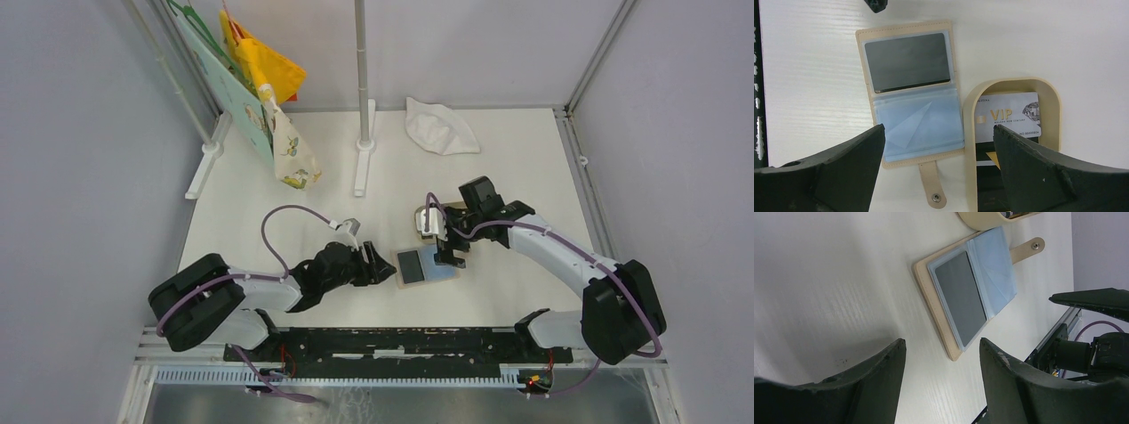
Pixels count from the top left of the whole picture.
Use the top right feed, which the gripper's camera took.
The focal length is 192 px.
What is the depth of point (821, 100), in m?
0.208
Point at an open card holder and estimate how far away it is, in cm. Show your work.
Pixel: (913, 88)
Edge pixels: (903, 25), (921, 177)
Apparent size = √((921 - 903)² + (177 - 25)²) = 153 px
Physical size ≈ 18.0 cm
Distance from the camera = focal length × physical size / apparent size = 192 × 18.0 / 153 = 22.6 cm
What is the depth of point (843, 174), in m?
0.085
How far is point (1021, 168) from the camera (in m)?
0.098
